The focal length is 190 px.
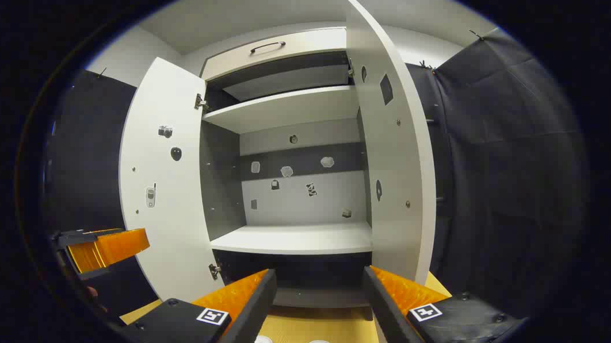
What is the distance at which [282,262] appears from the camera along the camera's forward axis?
26.37 inches

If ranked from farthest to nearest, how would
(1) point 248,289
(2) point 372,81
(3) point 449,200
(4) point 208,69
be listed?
(3) point 449,200 > (4) point 208,69 > (2) point 372,81 > (1) point 248,289

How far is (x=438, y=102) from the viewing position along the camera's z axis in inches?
34.12

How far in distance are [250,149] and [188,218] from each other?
0.436 metres

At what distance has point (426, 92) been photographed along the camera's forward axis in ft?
2.893

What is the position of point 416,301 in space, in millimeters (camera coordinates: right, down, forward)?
(64, 84, 65)

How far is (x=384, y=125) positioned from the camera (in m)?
0.234

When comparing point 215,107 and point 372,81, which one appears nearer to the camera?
point 372,81

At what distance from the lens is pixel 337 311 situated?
438 millimetres

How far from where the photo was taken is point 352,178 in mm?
664

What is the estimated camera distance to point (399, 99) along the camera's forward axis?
16.2 centimetres

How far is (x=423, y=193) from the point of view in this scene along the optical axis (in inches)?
5.35

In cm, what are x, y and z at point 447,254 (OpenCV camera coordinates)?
(90.4, 57.5, 78.2)

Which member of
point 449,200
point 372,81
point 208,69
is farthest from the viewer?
point 449,200

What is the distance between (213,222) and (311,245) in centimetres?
33.1

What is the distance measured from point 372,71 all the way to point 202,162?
0.523 metres

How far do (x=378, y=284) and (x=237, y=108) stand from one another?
556 millimetres

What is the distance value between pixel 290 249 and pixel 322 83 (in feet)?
2.161

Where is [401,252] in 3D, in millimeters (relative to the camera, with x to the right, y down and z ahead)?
(117, 110, 181)

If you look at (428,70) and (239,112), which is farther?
(428,70)

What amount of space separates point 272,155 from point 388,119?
0.573m

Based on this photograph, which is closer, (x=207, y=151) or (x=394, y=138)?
(x=394, y=138)

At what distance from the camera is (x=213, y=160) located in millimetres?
574
